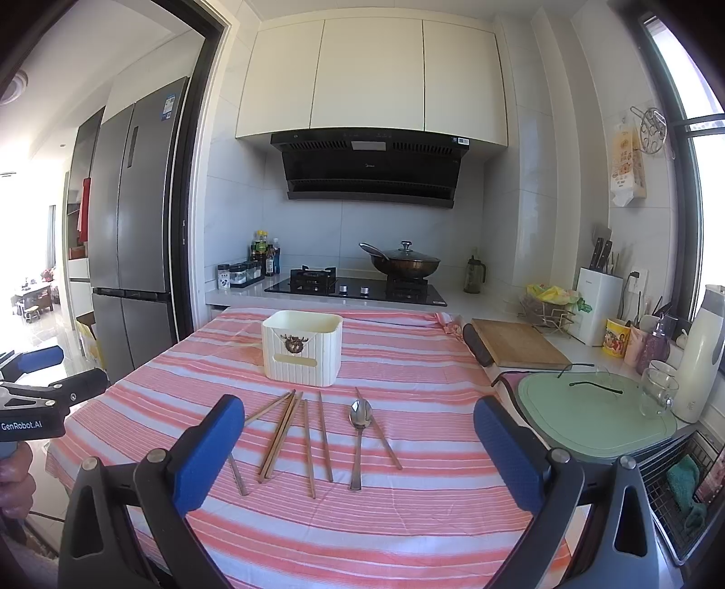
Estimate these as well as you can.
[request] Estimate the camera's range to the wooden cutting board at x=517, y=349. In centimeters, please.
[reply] approximately 61.6 centimetres
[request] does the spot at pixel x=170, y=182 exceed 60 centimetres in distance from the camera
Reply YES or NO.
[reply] YES
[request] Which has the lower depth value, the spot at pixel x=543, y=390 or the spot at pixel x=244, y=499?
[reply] the spot at pixel x=244, y=499
